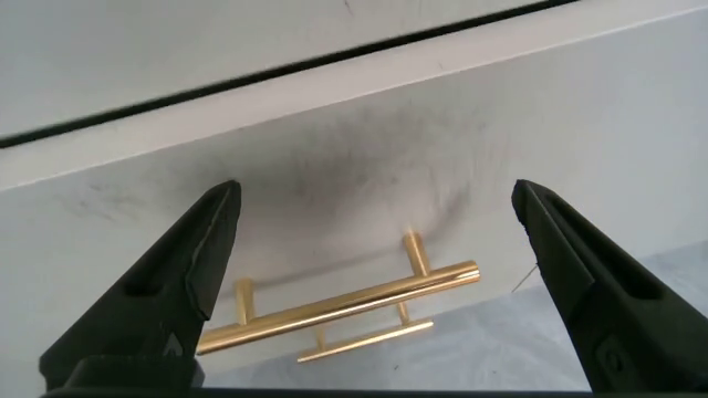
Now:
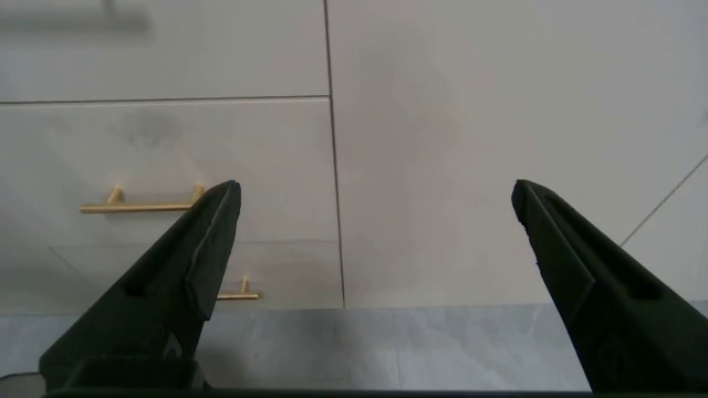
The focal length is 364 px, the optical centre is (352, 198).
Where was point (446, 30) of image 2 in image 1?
out of view
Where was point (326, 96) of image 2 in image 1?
out of view
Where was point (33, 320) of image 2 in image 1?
out of view
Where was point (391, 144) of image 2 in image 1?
out of view
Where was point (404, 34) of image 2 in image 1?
out of view
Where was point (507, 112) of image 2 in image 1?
out of view
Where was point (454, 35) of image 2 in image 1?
out of view
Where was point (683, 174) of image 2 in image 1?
out of view
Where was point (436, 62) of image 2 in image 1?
out of view
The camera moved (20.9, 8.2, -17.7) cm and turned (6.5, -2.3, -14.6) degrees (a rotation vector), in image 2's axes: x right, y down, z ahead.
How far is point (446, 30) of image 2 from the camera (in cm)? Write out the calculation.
In image 1: out of view, so can't triangulate
Estimated depth ≈ 28.0 cm
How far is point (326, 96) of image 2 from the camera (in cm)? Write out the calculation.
In image 1: out of view, so can't triangulate
Estimated depth ≈ 32.5 cm
